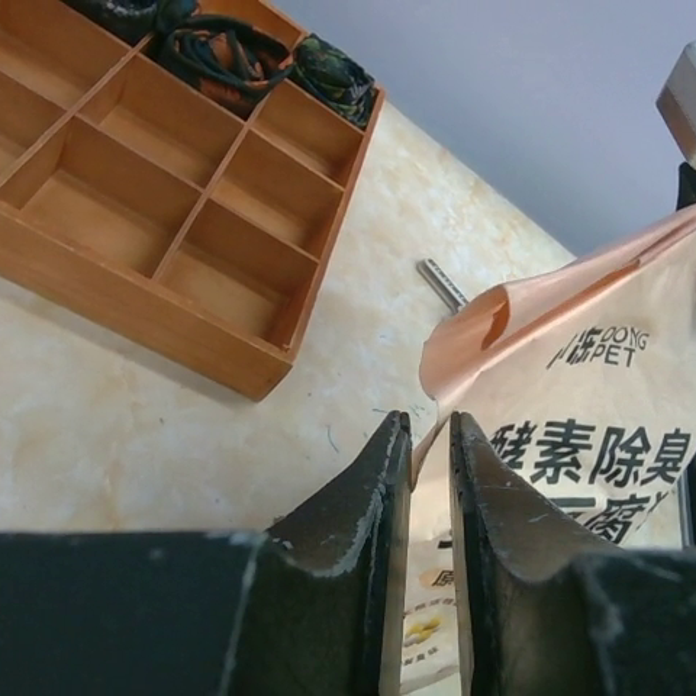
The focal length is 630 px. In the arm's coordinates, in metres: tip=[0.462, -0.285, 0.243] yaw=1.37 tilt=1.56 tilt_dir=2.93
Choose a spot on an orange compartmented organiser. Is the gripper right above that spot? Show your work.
Orange compartmented organiser: pixel (2, 131)
Where the gripper would land: (183, 642)
Offset right in the picture ≈ -0.177 m
Offset up in the picture ≈ 0.252 m
Picture right, in the arm's axes = (cos(yaw), sin(yaw)) = (cos(1.37), sin(1.37)) = (0.199, 0.980)
Picture up, in the arm's axes = (-sin(yaw), cos(yaw)) = (-0.980, 0.199)
Move = offset right * picture right + offset up * picture up = -0.177 * (0.199, 0.980) + 0.252 * (-0.980, 0.199) = (-0.282, -0.123) m
Target = tip + move = (0.462, -0.285) + (-0.282, -0.123) = (0.180, -0.408) m
Length of the move = sqrt((-0.282)^2 + (-0.123)^2) = 0.308 m
Lined up (within 0.02 m)? 0.308 >= 0.02, so no
